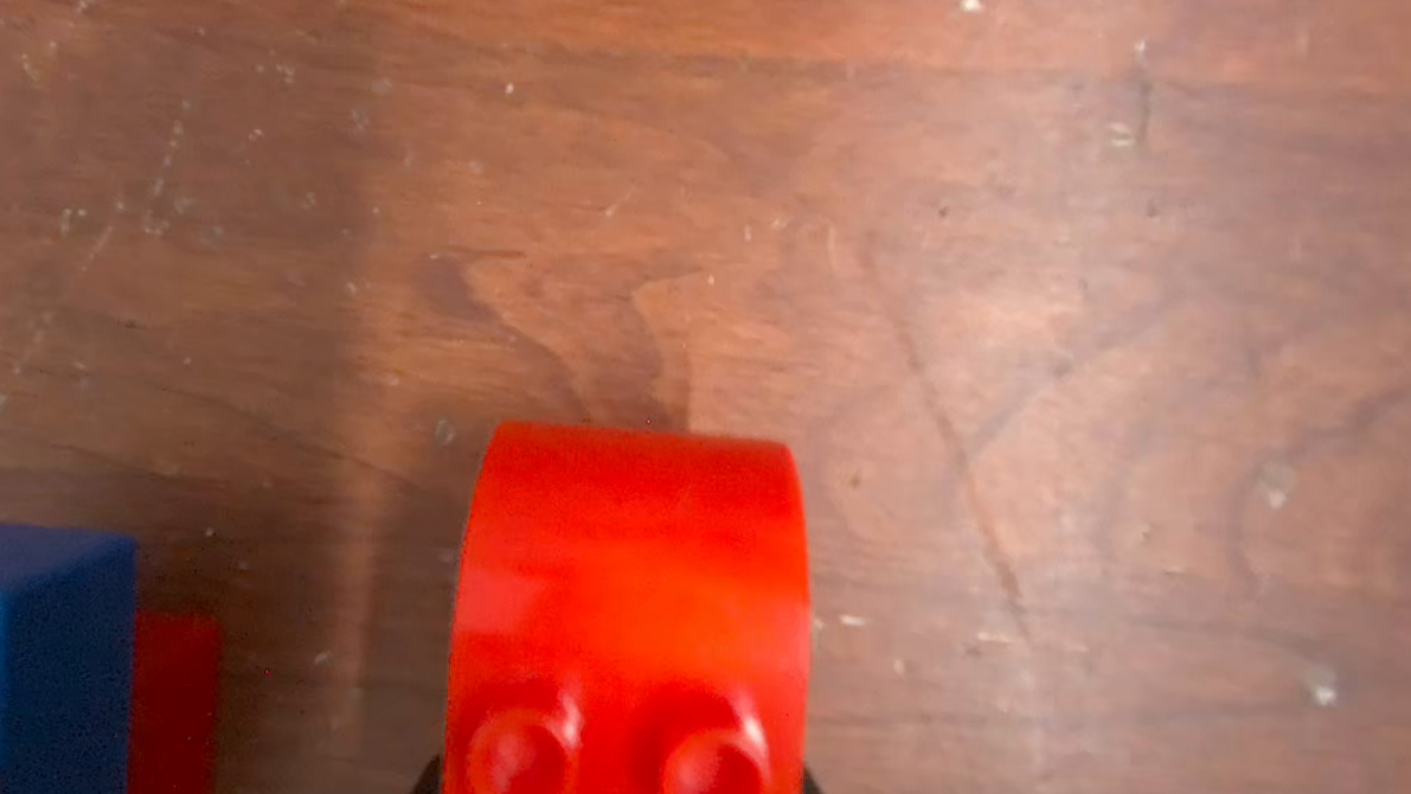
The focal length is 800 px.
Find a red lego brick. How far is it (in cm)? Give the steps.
Position in the image: (680, 727)
Edge pixels: (449, 715), (801, 736)
Span in the image = √((801 - 449)² + (736 - 715)²) = 353 px
Real span ≈ 3.2 cm
Distance = focal length · real span / span in the image = 800 · 3.2 / 353 = 7.3 cm
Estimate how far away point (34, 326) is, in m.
0.116
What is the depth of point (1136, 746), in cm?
10.6
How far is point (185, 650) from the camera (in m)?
0.106
